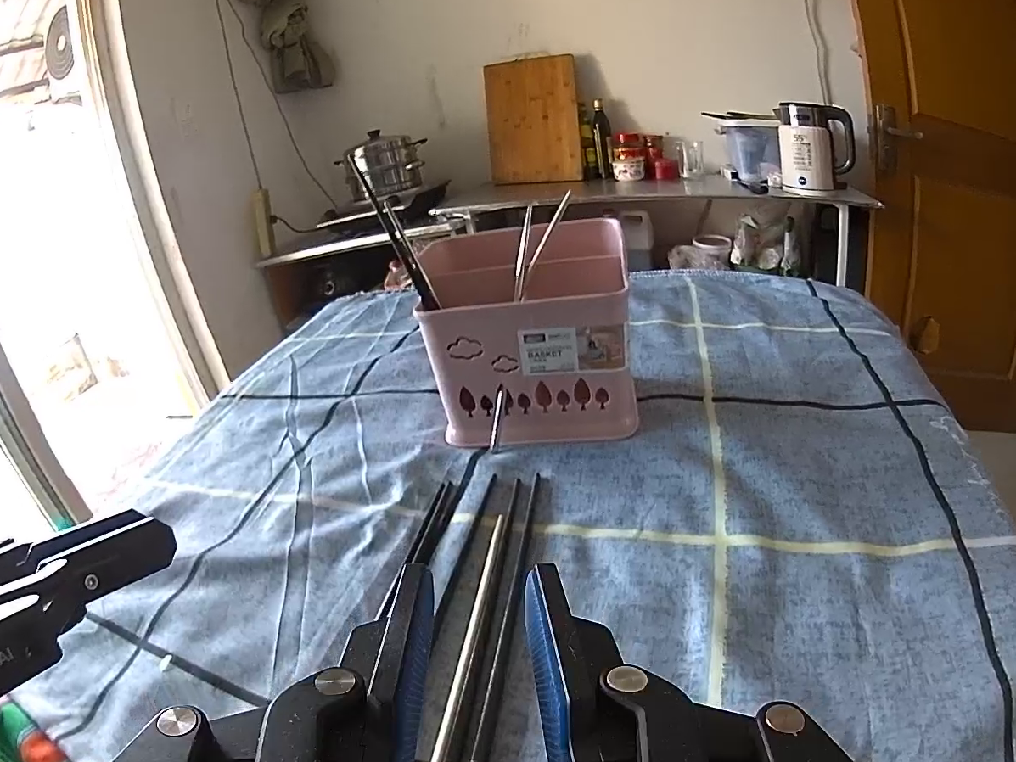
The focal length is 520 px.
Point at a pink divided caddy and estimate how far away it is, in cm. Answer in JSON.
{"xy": [556, 349], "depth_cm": 34.2}
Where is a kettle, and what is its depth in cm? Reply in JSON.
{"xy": [811, 169], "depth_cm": 92.2}
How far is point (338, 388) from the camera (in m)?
0.524
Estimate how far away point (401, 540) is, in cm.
32.3
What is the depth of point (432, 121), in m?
1.569
